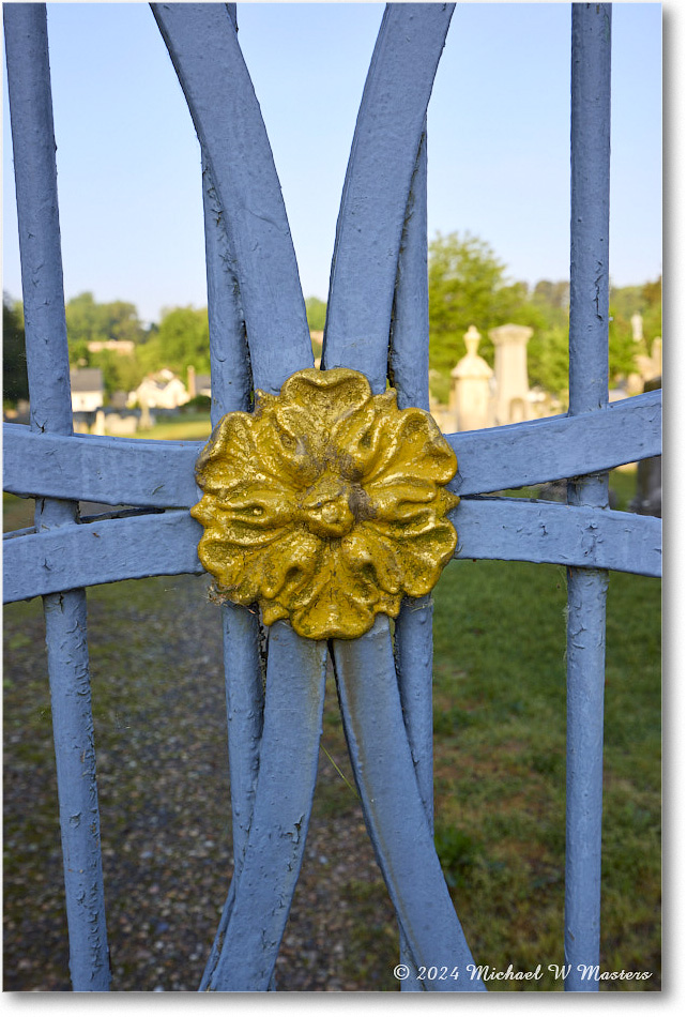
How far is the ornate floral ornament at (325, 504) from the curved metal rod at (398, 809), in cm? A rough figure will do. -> roughly 14 centimeters
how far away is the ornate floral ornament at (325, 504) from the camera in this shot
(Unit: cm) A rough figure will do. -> Looks like 40 centimeters.
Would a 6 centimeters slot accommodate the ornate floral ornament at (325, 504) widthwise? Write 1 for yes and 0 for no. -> 0
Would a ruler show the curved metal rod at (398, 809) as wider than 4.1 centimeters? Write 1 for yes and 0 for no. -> 0
